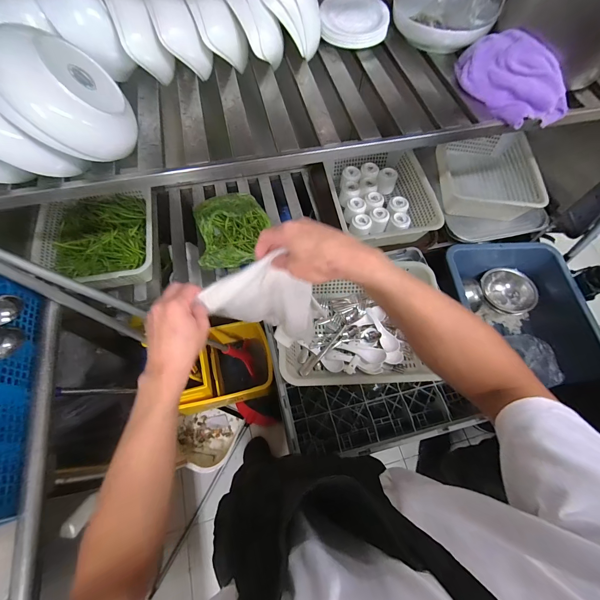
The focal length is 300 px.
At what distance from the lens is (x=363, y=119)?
1.947 ft

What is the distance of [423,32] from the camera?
671mm

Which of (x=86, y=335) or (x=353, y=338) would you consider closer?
(x=353, y=338)

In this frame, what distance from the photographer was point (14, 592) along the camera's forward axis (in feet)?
1.420

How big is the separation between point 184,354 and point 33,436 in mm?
384

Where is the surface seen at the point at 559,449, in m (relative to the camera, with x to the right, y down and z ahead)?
(0.206, 0.119, 0.241)

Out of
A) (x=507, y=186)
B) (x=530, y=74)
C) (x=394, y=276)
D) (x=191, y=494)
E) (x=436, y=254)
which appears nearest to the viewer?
(x=394, y=276)

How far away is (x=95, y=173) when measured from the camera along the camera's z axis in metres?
0.522

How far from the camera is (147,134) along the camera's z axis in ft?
1.807

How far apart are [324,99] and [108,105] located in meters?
0.399

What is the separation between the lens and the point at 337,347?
783mm

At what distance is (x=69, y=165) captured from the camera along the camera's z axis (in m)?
0.498

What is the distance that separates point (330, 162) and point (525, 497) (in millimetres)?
1044

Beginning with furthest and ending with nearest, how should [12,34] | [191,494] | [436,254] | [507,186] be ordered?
[191,494], [507,186], [436,254], [12,34]

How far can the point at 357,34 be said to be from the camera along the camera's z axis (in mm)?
682

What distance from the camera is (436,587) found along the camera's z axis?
0.638 ft

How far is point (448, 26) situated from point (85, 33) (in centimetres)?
71.2

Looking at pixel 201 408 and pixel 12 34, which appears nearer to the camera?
pixel 12 34

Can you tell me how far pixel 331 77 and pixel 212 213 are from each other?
500 mm

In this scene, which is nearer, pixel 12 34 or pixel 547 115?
pixel 12 34

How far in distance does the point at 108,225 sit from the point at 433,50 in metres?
0.963

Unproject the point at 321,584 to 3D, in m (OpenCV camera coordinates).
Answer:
(0.015, 0.205, 0.218)

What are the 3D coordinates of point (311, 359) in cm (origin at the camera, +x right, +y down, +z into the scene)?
(3.1, 15.4, 77.9)
